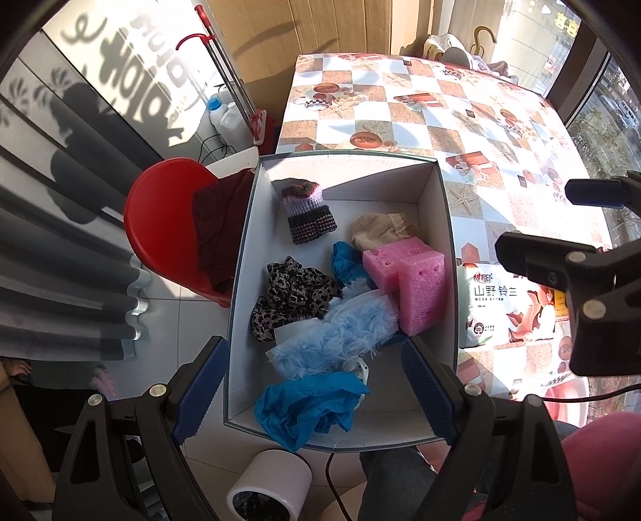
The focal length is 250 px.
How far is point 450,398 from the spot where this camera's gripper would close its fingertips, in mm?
80

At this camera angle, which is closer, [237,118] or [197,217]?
[197,217]

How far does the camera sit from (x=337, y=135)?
0.37 meters

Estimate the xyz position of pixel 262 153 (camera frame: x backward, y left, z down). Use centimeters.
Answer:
(-82.8, 19.3, -44.8)

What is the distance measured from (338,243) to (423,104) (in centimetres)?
35.7

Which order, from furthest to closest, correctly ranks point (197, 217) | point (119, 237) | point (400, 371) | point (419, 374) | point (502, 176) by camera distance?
point (119, 237), point (197, 217), point (502, 176), point (400, 371), point (419, 374)

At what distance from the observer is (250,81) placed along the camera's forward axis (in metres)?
0.79

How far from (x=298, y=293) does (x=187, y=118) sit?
0.97 metres

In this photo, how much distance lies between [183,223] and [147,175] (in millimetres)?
162

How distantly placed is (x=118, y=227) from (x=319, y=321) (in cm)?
106.8

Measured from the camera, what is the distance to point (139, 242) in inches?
16.86

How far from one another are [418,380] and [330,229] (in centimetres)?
22.7

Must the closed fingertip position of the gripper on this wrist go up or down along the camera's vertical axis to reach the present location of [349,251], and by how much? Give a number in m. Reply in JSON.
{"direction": "up", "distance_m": 0.060}

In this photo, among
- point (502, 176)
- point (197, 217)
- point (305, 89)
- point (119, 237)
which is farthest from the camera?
point (119, 237)

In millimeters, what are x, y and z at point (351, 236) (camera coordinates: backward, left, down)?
(-317, -48, -49)

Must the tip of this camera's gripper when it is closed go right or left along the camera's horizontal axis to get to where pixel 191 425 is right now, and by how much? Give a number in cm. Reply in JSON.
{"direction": "left", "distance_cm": 4.3}

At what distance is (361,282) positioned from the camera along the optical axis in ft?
0.82

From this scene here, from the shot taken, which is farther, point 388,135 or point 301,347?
point 388,135

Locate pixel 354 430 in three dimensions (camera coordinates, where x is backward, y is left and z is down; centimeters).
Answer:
(-20.8, -4.0, 15.6)

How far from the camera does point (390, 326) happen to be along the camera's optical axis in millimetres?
214

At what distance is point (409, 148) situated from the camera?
34.6 centimetres

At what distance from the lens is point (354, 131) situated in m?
0.37

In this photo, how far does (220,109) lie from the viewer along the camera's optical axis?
2.960ft

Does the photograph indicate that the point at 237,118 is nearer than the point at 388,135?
No

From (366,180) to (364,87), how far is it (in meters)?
0.29

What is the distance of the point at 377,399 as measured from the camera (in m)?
0.26

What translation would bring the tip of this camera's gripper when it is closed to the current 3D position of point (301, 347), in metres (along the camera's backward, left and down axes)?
(-0.086, 0.012, 0.032)
